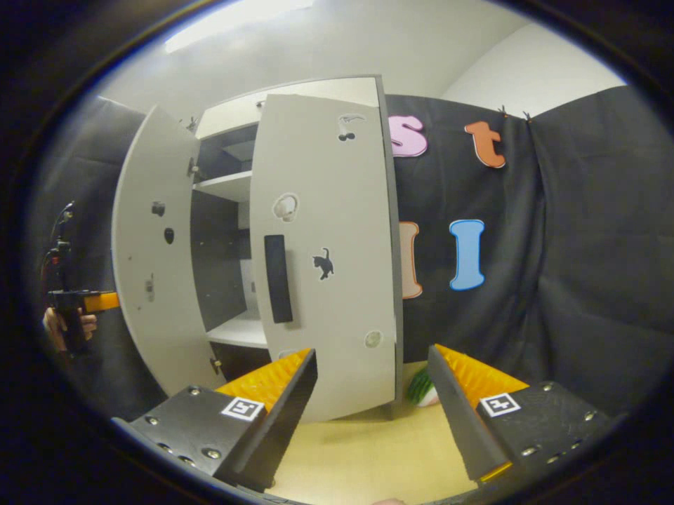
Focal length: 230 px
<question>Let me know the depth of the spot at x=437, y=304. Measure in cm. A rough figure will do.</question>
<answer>77 centimeters.</answer>
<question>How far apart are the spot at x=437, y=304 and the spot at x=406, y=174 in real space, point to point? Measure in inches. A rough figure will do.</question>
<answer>22 inches.</answer>
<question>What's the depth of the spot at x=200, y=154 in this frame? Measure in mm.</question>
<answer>466 millimeters.</answer>
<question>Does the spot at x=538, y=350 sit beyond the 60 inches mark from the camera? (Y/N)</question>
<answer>N.</answer>
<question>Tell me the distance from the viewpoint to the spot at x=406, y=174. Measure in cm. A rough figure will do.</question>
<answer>75 centimeters.</answer>
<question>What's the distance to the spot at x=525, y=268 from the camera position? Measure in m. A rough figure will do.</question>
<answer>0.72 meters.</answer>
